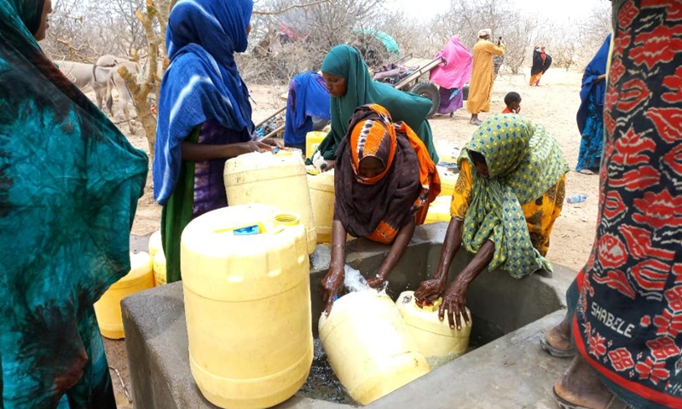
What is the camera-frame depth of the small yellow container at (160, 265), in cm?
309.8
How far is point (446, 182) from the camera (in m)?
4.004
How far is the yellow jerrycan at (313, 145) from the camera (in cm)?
531.2
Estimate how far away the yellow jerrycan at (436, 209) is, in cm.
349.6
